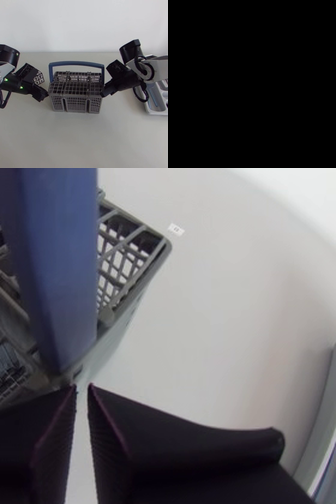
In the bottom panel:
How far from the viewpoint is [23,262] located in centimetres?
5.7

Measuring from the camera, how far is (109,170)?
34.4 centimetres

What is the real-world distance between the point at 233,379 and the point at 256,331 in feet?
0.218

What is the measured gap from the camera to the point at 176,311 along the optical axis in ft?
0.865

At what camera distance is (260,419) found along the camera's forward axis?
9.67 inches

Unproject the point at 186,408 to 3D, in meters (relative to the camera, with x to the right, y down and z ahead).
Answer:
(0.018, 0.060, 0.224)

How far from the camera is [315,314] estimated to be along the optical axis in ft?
1.133

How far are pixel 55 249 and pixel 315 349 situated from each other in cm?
33.6

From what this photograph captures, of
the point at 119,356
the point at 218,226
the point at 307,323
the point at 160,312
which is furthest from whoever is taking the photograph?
the point at 218,226

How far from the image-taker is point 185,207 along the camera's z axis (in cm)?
35.0

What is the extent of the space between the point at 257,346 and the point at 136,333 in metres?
0.132

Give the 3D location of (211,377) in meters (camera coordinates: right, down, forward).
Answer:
(0.041, 0.037, 0.245)

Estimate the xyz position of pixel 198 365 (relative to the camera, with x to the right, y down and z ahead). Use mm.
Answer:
(28, 26, 246)

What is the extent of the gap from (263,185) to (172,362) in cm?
43.9

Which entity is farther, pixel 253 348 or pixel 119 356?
pixel 253 348

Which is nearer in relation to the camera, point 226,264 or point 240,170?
point 226,264

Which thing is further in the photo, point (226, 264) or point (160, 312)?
point (226, 264)

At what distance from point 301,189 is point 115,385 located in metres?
0.498

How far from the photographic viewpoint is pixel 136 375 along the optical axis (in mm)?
222

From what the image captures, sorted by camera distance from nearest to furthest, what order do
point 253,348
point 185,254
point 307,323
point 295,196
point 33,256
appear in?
point 33,256 < point 253,348 < point 185,254 < point 307,323 < point 295,196

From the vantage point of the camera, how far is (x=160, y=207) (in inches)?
13.11

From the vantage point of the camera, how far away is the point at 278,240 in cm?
39.5

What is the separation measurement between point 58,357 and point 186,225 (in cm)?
28.7
